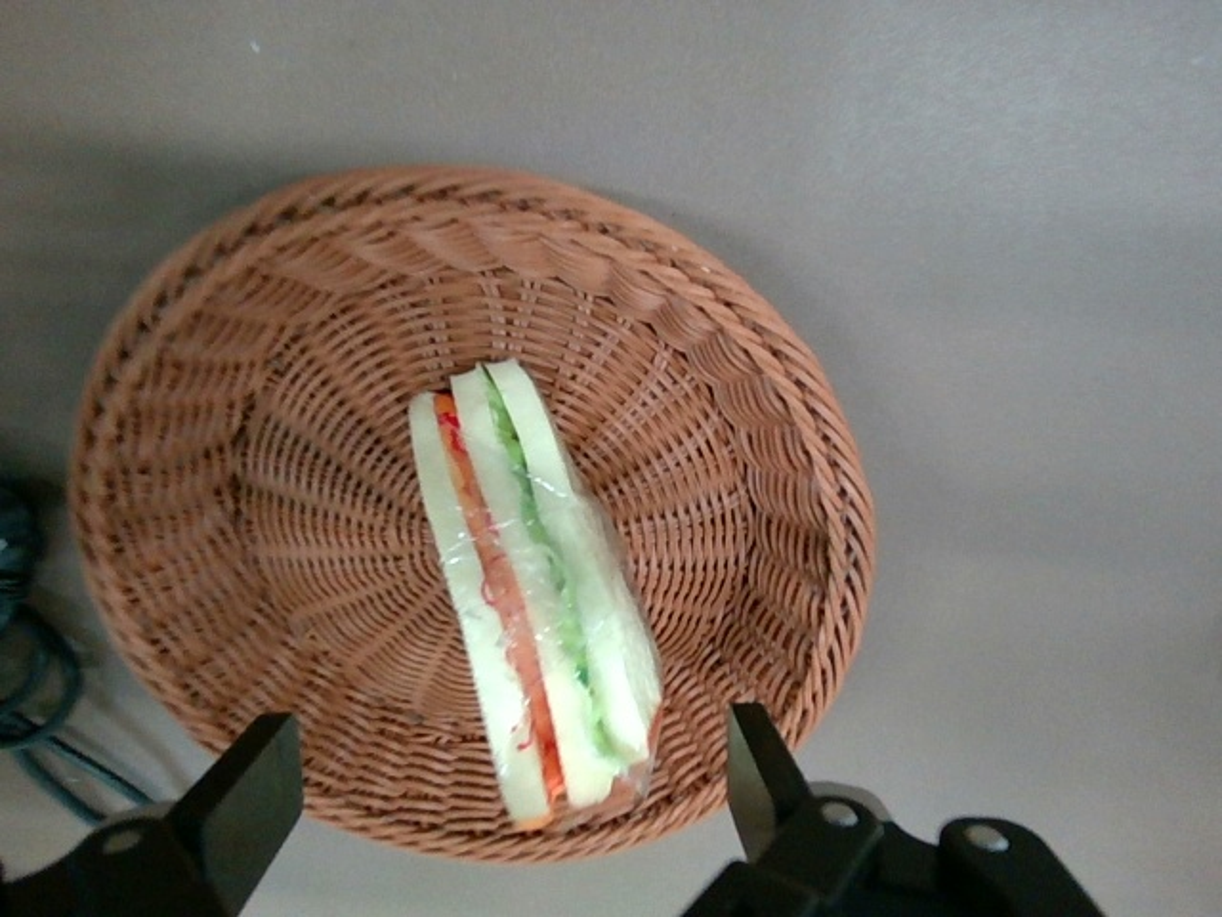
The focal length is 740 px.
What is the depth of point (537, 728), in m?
0.216
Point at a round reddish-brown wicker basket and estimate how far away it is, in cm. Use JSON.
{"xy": [228, 478], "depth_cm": 30.4}
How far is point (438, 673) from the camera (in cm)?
33.9
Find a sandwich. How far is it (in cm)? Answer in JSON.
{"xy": [533, 608], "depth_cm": 22.9}
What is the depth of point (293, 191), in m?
0.220
